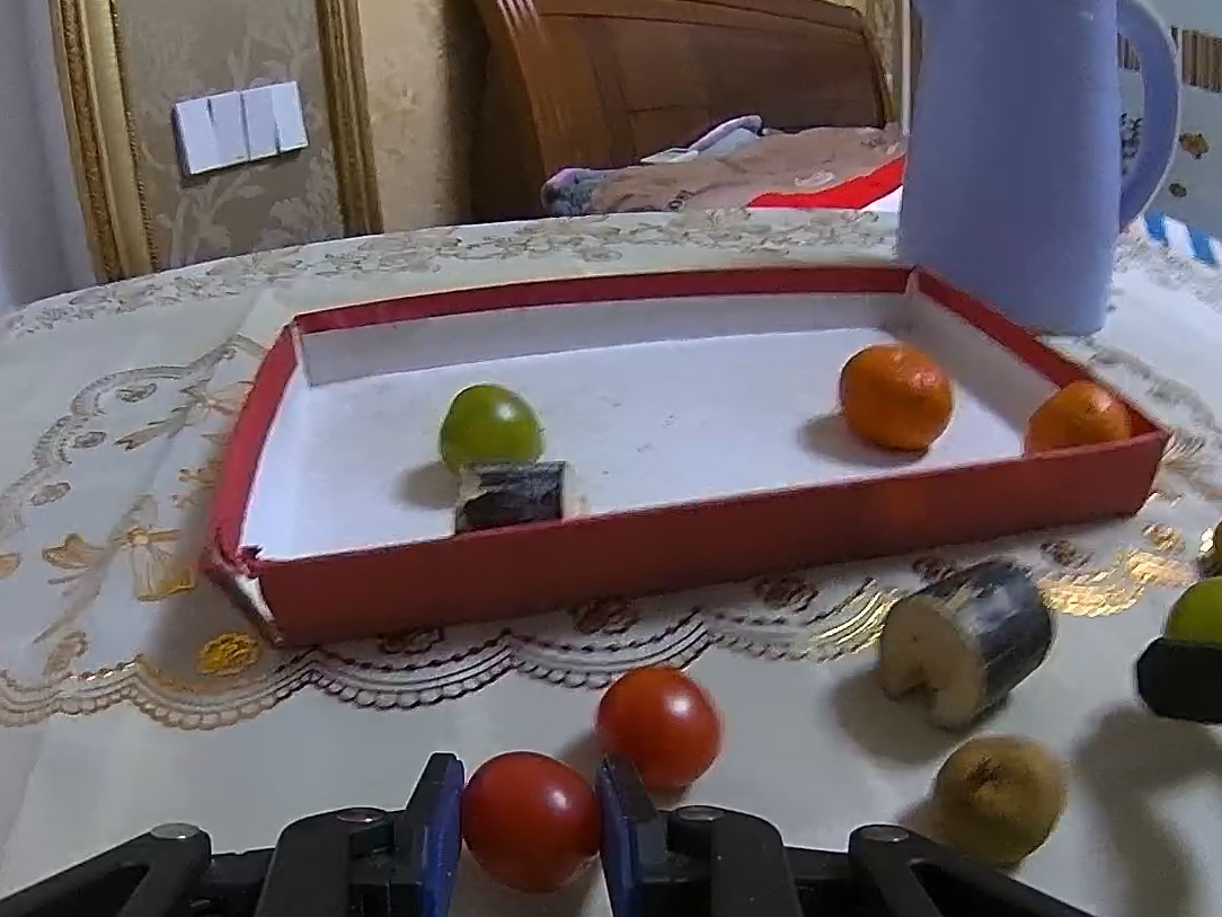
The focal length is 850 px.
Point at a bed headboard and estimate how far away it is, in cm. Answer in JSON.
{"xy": [614, 58], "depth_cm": 126.7}
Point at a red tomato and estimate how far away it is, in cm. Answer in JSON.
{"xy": [527, 807], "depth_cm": 13.3}
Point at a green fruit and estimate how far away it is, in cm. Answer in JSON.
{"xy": [489, 424], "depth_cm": 27.7}
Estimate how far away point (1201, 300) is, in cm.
51.3
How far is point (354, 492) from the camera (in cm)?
29.6
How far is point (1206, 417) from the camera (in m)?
0.330
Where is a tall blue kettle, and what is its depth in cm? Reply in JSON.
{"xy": [1016, 201], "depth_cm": 39.8}
